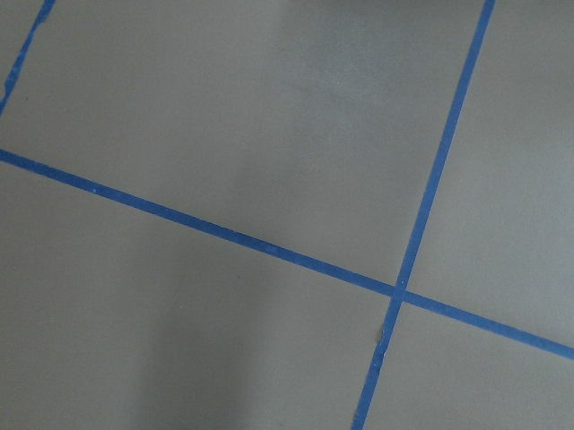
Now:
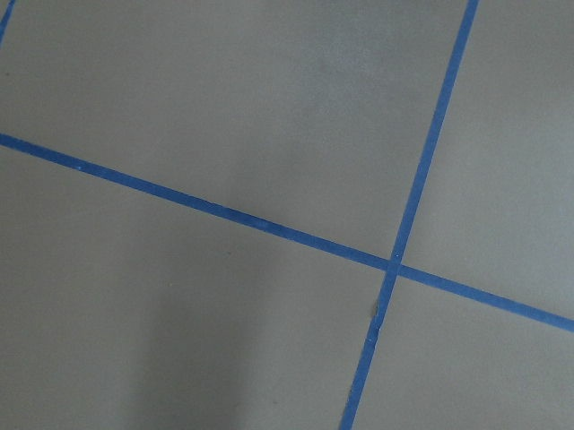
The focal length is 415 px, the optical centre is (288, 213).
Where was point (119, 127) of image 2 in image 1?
[134, 152]
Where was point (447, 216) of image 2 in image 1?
[451, 244]
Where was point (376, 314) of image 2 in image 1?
[380, 339]
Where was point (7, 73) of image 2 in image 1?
[26, 97]
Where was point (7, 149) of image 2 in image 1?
[25, 171]
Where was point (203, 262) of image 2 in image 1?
[212, 285]
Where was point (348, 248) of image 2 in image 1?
[354, 274]
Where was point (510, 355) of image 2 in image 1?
[512, 382]
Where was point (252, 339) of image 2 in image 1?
[259, 361]
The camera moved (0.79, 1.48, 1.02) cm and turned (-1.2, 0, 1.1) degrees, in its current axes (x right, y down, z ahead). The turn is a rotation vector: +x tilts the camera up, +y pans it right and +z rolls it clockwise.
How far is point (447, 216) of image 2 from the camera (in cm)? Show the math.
In image 1: (451, 244)
Lens distortion: small
Without the rotation = (451, 244) rotated by (1.2, 0, -1.1) degrees = (451, 232)
Shift in y = 232 − 216 = 16 px
Pixels from centre = 232 − 213 = 19 px
Depth = (focal length × move down − pixels from centre × move ahead) ÷ shift = (415 × 1.48 − 19 × 1.02) ÷ 16 = (614.2 − 19.38) ÷ 16 = 594.82 ÷ 16 = 37.2 cm
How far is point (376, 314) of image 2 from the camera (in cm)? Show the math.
In image 1: (380, 339)
Lens distortion: small
Without the rotation = (380, 339) rotated by (1.2, 0, -1.1) degrees = (382, 328)
Shift in y = 328 − 314 = 14 px
Pixels from centre = 328 − 213 = 115 px
Depth = (focal length × move down − pixels from centre × move ahead) ÷ shift = (415 × 1.48 − 115 × 1.02) ÷ 14 = (614.2 − 117.3) ÷ 14 = 496.9 ÷ 14 = 35.5 cm
